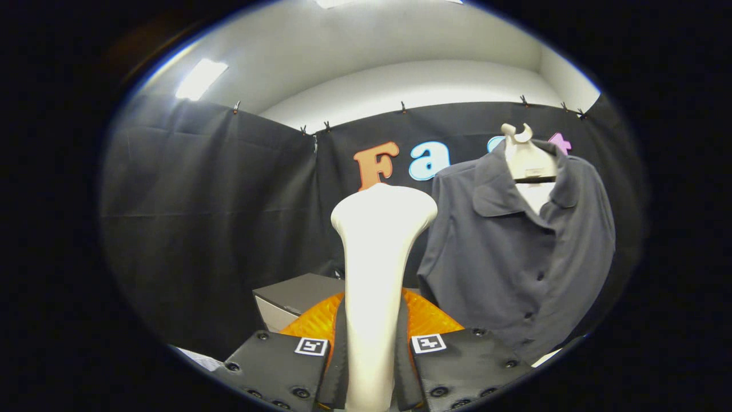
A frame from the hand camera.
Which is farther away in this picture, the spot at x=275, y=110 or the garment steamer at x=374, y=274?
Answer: the spot at x=275, y=110
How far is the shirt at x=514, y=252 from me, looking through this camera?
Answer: 0.236 m
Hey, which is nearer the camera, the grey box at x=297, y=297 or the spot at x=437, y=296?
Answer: the spot at x=437, y=296
